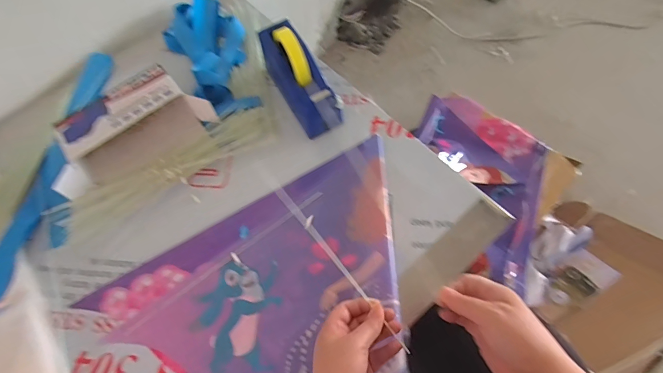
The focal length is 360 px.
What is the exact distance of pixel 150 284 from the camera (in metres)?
0.554

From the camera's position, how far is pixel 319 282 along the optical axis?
54.8 centimetres

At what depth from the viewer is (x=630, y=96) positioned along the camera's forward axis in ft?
4.001

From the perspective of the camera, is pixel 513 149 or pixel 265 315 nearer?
pixel 265 315

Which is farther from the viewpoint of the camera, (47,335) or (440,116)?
(440,116)

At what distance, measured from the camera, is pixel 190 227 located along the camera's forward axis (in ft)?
1.958

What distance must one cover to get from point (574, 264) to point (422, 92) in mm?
648

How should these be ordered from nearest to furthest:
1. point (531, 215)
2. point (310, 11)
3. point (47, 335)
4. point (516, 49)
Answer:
point (47, 335), point (531, 215), point (310, 11), point (516, 49)

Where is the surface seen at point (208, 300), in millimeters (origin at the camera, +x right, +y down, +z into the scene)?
(-185, 170, 541)

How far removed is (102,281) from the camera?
561 millimetres

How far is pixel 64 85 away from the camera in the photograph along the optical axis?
0.826 m

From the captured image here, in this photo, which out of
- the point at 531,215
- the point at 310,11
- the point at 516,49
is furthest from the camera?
the point at 516,49

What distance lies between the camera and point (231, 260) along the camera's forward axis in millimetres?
567

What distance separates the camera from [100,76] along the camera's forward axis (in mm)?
731

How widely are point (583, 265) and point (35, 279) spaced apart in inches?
45.67

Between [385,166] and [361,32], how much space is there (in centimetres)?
87.9

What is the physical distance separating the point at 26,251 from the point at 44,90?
16.83 inches

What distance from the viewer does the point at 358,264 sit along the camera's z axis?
0.550 m

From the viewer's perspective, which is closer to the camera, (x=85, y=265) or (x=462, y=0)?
(x=85, y=265)

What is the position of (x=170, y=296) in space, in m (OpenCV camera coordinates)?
(-0.243, 0.166, 0.541)

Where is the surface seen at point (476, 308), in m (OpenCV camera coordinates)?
(0.142, 0.119, 0.365)

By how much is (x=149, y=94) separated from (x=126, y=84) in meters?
0.057

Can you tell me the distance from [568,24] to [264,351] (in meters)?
1.485
